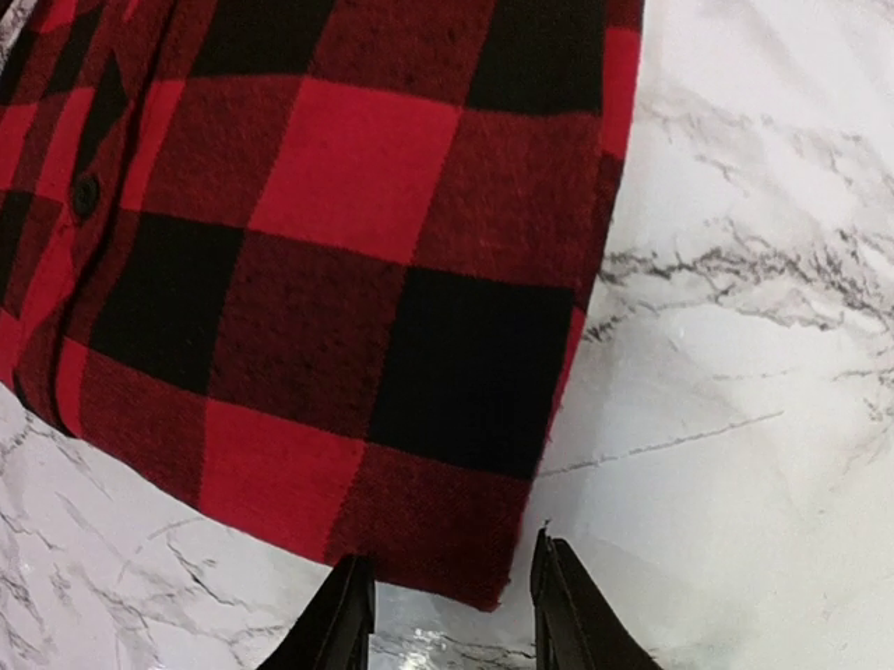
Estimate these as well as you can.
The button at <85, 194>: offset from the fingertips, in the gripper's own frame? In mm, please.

Go 105 millimeters to the left, 74 millimeters up and 59 millimeters forward.

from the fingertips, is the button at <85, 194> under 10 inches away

Yes

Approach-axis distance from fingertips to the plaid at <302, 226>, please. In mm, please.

44 millimeters ahead.

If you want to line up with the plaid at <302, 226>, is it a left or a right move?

Left.

